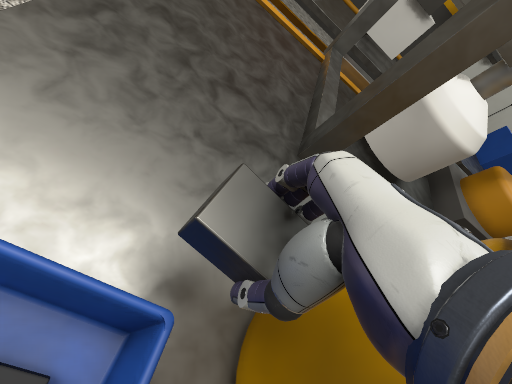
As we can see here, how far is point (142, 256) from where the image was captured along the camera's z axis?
319 millimetres

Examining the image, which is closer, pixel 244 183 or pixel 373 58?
pixel 244 183

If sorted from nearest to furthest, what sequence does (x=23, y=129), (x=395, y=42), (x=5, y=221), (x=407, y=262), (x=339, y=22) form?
(x=407, y=262)
(x=5, y=221)
(x=23, y=129)
(x=339, y=22)
(x=395, y=42)

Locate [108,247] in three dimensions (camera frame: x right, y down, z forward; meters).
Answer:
(-0.187, 0.070, 0.303)

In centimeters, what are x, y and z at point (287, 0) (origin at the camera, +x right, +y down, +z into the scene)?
(45.2, -274.6, 342.6)

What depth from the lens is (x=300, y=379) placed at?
22.2 cm

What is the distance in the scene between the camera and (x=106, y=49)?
1.379 ft

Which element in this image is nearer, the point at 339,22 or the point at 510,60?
the point at 510,60

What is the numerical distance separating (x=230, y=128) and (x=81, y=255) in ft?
1.126

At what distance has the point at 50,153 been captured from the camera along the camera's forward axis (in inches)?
12.20

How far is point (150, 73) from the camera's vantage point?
0.451 m

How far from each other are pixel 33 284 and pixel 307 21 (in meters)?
4.317

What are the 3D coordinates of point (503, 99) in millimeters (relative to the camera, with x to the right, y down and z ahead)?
(3864, -1444, 3729)

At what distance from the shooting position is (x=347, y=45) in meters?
0.902

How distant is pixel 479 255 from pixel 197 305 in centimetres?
33.2

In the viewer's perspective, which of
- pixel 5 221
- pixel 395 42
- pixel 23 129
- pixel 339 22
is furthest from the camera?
pixel 395 42

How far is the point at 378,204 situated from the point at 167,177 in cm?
35.3

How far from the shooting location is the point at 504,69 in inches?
23.53

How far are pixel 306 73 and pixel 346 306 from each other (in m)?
0.782

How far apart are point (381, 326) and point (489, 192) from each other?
3.667 ft

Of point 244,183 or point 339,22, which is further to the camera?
point 339,22

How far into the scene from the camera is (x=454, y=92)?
619 millimetres

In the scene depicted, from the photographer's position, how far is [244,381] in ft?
0.944
